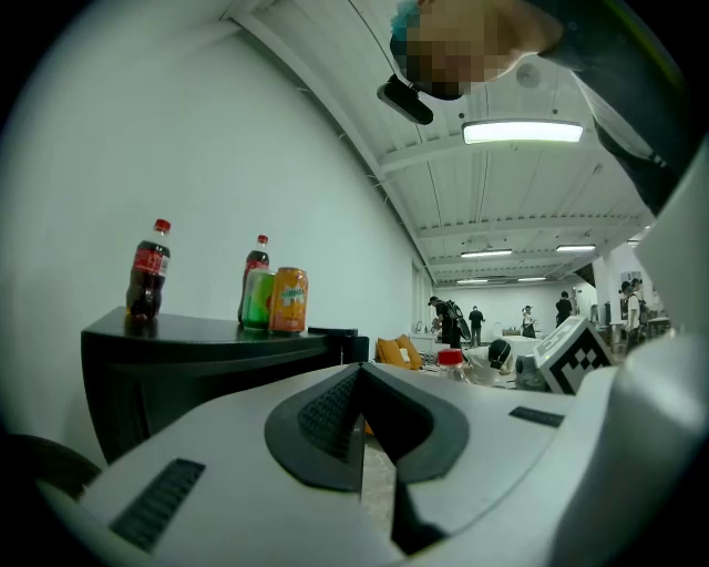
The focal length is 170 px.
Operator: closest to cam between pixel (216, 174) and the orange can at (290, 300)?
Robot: Comparing pixel (216, 174) and the orange can at (290, 300), the smaller distance from the camera belongs to the orange can at (290, 300).
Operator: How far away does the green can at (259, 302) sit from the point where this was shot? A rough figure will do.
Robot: Seen from the camera, the green can at (259, 302) lies at a depth of 28 cm.
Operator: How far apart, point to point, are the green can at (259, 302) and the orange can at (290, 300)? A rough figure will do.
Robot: The direct distance between the green can at (259, 302) and the orange can at (290, 300) works out to 7 cm.
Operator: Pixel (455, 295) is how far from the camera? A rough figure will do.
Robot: Seen from the camera, pixel (455, 295) lies at a depth of 509 cm.
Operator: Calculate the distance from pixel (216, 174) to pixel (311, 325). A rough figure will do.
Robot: The real-world distance between pixel (216, 174) and pixel (311, 325) is approximately 93 cm.
